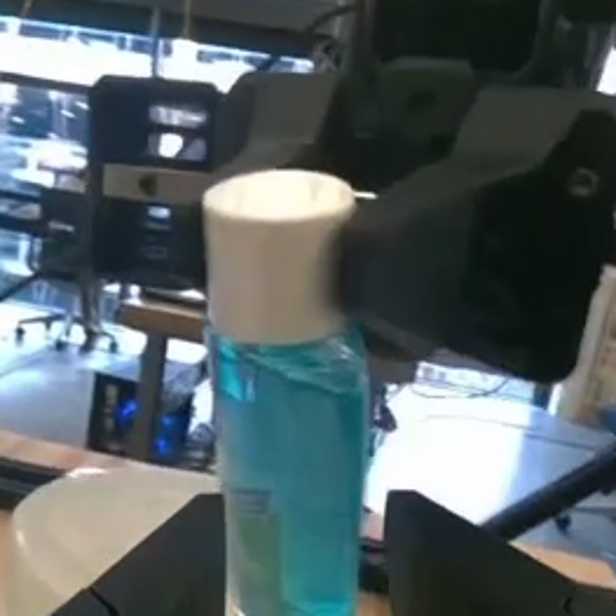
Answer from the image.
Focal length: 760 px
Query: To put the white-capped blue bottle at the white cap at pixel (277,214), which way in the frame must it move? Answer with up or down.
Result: up
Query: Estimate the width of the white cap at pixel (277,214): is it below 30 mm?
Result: Yes
